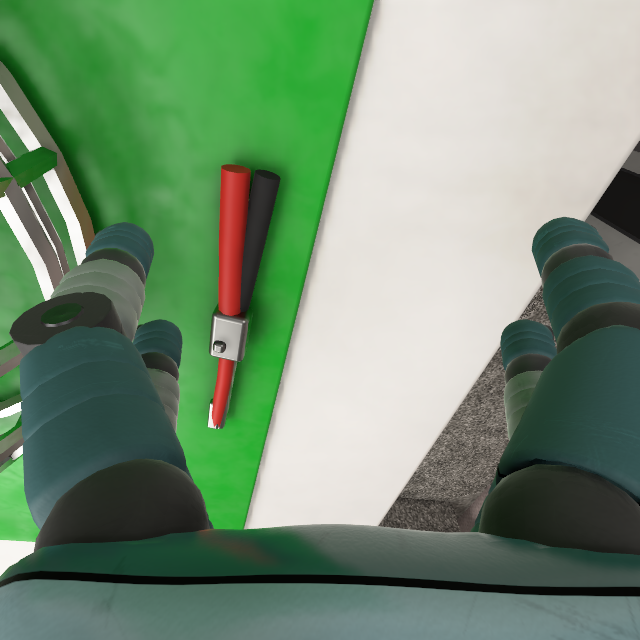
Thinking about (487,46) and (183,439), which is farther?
(183,439)

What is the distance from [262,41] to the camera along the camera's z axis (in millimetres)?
245

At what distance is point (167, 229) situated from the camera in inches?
12.54

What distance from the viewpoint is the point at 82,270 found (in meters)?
0.088

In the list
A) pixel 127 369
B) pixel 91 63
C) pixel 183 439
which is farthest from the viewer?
pixel 183 439

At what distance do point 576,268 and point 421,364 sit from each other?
1.190 ft

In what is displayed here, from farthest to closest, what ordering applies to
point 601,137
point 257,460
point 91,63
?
point 257,460 → point 601,137 → point 91,63

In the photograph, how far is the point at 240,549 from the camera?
37 millimetres

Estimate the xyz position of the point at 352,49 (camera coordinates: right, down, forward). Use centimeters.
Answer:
(2.2, -17.9, 24.9)

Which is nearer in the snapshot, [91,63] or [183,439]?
[91,63]

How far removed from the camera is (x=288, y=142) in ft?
0.923

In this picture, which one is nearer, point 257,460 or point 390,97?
point 390,97

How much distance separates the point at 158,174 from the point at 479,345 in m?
0.361

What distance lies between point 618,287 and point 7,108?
0.341m

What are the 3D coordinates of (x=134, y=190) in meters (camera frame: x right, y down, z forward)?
(-0.147, -0.103, 0.298)

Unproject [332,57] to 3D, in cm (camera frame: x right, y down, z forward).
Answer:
(0.8, -17.5, 25.1)

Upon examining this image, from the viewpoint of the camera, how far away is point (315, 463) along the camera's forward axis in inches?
21.60

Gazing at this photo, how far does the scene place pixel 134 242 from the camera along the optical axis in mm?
107

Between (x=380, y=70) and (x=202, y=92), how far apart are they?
12.5 cm

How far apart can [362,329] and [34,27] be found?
0.341 metres

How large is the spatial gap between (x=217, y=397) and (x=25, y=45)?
0.320m

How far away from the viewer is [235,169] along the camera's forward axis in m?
0.276

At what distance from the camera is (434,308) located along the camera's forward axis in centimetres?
39.0
